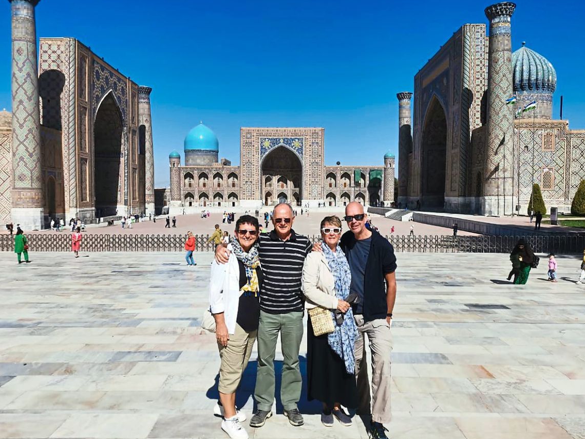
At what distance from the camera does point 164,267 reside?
9369 mm

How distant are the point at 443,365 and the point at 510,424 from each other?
3.20ft

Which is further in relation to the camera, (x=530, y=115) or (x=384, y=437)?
(x=530, y=115)

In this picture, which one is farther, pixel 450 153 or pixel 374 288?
pixel 450 153

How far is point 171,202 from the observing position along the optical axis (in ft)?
171

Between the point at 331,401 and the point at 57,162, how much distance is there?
2235cm

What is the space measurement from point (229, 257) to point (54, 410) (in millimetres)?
1512

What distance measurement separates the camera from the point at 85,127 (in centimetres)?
2318

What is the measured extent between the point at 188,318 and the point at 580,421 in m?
3.75

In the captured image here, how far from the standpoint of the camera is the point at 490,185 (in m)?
24.0

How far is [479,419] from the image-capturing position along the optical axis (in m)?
2.69

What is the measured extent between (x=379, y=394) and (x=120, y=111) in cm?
2920

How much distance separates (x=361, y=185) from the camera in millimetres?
53278

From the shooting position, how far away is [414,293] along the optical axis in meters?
6.52

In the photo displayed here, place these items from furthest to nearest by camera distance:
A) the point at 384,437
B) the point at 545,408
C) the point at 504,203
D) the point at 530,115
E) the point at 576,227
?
the point at 530,115
the point at 504,203
the point at 576,227
the point at 545,408
the point at 384,437

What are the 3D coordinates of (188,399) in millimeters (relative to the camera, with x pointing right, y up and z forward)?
(-679, -1173, 2977)

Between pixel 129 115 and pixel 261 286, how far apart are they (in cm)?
3007

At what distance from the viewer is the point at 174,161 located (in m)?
53.3

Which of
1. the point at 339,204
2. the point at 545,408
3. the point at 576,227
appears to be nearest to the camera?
the point at 545,408

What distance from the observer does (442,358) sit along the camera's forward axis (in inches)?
148

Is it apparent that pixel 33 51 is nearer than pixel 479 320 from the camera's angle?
No

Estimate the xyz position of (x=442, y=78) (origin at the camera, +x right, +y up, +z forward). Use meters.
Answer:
(9.86, 9.20, 29.79)

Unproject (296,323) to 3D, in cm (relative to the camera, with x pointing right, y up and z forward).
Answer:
(2, -59, 261)
